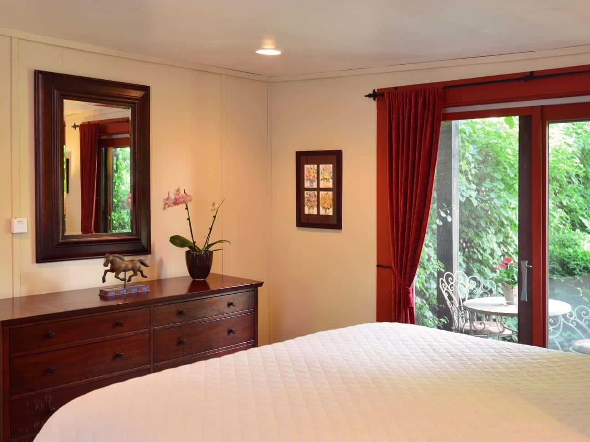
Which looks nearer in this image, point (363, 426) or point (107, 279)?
point (363, 426)

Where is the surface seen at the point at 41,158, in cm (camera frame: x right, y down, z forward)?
(-149, -37, 345)

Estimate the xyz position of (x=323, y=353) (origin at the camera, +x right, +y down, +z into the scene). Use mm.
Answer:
(124, 574, 2557)

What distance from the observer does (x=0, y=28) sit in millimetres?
3257

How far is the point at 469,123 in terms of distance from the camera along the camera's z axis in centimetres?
402

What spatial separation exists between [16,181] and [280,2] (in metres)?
1.82

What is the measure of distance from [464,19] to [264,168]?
2183 mm

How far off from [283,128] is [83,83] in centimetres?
169

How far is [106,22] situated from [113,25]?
60mm

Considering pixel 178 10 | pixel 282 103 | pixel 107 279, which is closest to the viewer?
pixel 178 10

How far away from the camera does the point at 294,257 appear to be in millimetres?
4801

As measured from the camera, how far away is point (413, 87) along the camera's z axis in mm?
4141

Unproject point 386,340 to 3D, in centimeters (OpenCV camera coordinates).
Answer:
(43, 56, 280)

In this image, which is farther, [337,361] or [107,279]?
[107,279]

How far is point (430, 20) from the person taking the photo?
311cm

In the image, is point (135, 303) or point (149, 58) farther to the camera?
point (149, 58)

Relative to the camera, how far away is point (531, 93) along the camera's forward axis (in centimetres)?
372

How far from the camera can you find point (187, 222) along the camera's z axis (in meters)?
4.31

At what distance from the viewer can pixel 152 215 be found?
407cm

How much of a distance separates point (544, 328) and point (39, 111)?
3.36 meters

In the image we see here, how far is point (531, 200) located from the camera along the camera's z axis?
3779 millimetres

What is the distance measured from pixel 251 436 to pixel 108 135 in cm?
262

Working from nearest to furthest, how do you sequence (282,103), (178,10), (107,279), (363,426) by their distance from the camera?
(363,426)
(178,10)
(107,279)
(282,103)
